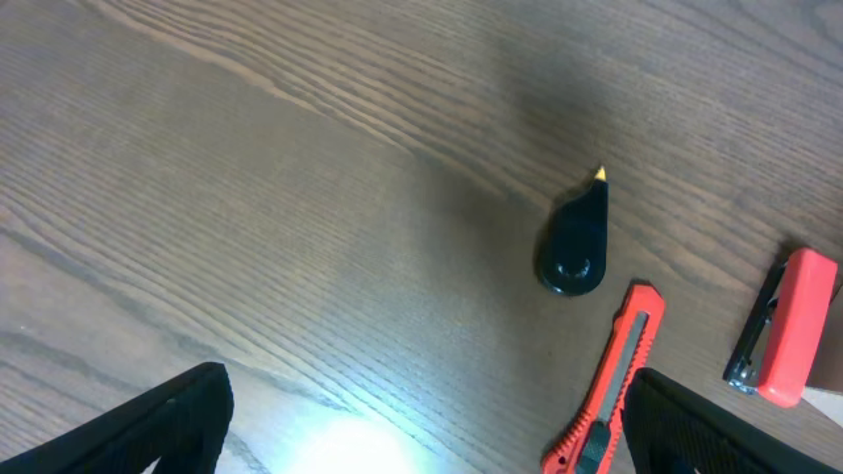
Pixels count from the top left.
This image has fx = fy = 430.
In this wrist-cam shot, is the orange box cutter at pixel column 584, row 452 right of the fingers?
yes
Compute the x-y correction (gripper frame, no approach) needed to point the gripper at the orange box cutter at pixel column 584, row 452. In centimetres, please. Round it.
Go 10 cm right and 17 cm down.
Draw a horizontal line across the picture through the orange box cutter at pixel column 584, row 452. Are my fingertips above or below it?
In the picture, the fingertips are above the orange box cutter at pixel column 584, row 452.
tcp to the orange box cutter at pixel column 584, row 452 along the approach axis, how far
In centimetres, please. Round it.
11 cm in the pointing direction.
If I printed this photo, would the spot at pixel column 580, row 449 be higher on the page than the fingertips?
No.
